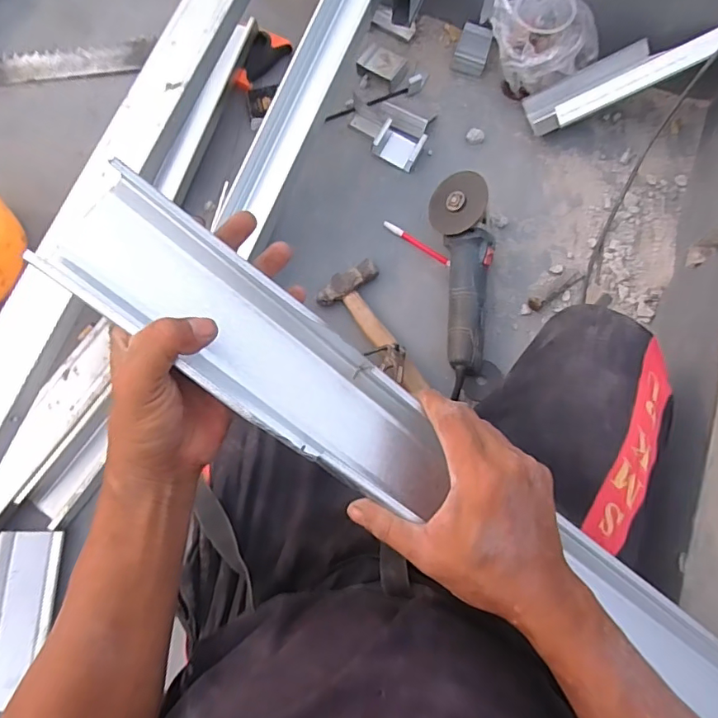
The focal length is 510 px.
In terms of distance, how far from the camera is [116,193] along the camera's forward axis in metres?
0.31

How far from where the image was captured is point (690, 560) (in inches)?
20.44

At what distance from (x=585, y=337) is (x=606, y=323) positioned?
3.1 centimetres

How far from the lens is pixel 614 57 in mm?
835

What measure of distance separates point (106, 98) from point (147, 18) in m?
0.22

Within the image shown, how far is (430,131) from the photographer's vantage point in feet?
2.95

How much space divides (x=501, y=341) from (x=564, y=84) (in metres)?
0.46

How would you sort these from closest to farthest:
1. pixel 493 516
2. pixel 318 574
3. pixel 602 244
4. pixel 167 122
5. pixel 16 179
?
pixel 493 516
pixel 318 574
pixel 167 122
pixel 602 244
pixel 16 179

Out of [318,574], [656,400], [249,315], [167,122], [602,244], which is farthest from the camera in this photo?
[602,244]

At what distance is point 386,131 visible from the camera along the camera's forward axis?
2.851 ft

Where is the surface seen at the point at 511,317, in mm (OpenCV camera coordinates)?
(244, -67, 810)

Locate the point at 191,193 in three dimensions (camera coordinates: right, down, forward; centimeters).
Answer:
(-27.9, -27.6, 84.3)

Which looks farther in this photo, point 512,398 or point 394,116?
point 394,116

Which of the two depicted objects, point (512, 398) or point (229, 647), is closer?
point (229, 647)

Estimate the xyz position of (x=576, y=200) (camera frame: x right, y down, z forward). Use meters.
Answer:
(0.371, -0.271, 0.862)

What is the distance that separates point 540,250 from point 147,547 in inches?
29.29

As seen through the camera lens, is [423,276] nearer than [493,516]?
No

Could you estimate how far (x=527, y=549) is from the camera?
0.31 m

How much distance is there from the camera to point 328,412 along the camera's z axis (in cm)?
36.2

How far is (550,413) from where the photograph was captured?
0.48 metres

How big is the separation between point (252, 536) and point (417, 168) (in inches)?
26.44

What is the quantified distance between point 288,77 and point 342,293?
0.33m

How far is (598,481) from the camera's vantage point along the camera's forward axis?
17.16 inches
